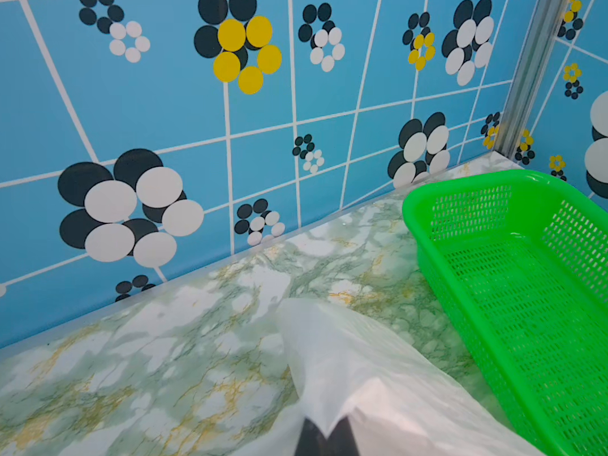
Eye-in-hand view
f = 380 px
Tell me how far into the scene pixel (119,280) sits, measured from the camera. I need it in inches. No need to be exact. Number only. 21
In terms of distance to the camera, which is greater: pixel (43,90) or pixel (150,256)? pixel (150,256)
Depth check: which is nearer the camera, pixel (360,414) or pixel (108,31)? pixel (360,414)
